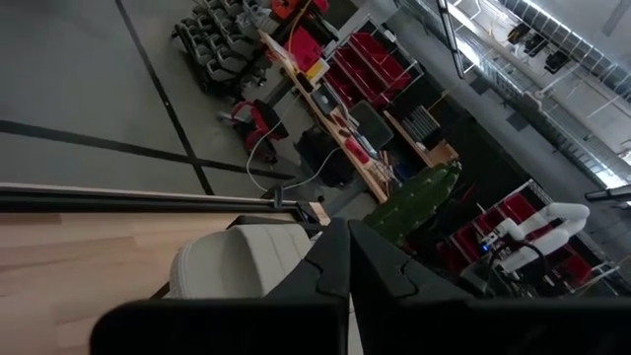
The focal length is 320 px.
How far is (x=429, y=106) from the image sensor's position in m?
4.805

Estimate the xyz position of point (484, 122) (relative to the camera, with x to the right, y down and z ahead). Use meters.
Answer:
(2.346, -0.809, 4.452)

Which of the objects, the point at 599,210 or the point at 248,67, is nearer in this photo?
the point at 248,67

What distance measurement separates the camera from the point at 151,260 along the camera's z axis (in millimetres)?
426

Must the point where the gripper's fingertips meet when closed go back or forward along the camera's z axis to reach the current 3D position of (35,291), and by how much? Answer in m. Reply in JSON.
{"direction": "forward", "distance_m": 0.202}

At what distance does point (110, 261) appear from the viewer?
1.261 feet

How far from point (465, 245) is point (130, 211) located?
4123mm

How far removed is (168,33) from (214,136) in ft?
5.118

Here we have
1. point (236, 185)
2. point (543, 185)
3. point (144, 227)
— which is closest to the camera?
point (144, 227)

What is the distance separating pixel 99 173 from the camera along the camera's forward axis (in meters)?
1.595

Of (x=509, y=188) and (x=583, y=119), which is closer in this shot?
(x=583, y=119)

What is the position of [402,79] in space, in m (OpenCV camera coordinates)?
(1.334, -1.580, 4.979)

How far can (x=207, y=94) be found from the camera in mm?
3122

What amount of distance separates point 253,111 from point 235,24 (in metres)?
0.860

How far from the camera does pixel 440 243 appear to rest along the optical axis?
13.350 ft

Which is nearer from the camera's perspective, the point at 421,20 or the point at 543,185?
the point at 543,185

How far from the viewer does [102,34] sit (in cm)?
244.6

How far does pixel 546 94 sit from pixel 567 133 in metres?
0.554

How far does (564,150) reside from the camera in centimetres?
394.0

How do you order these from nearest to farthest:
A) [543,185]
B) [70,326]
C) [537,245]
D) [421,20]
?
[70,326] → [537,245] → [543,185] → [421,20]

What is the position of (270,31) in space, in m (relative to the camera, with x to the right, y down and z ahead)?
(-0.430, -1.372, 2.919)

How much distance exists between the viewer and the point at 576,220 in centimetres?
181.5

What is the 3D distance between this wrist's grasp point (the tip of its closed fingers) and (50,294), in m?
0.362

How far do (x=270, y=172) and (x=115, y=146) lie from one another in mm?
1425

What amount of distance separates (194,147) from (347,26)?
400.8cm

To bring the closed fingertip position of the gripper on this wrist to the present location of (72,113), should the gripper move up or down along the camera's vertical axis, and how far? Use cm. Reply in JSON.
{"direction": "up", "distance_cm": 38.1}

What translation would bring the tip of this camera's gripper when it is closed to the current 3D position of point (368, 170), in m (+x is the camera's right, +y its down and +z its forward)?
(0.332, -0.088, 2.049)
